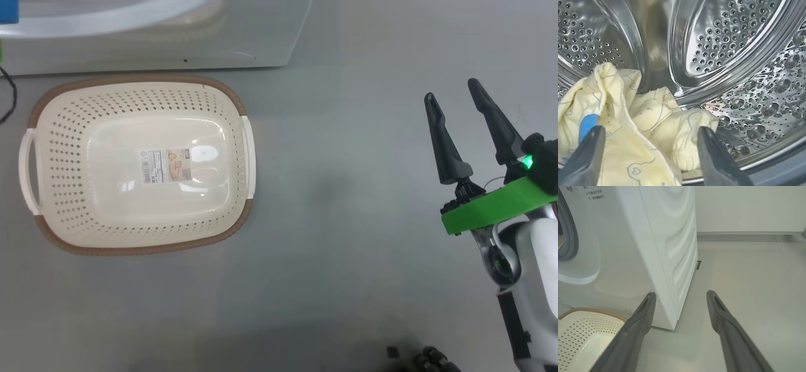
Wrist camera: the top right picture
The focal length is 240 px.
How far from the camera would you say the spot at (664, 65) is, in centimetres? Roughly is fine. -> 48 centimetres
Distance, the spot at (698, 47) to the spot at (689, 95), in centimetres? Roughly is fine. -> 10 centimetres
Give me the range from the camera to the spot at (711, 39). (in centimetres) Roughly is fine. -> 48 centimetres
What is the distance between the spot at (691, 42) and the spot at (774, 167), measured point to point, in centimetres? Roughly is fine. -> 32 centimetres
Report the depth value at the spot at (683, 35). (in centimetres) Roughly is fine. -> 47 centimetres
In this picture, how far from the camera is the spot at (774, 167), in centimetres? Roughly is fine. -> 20 centimetres
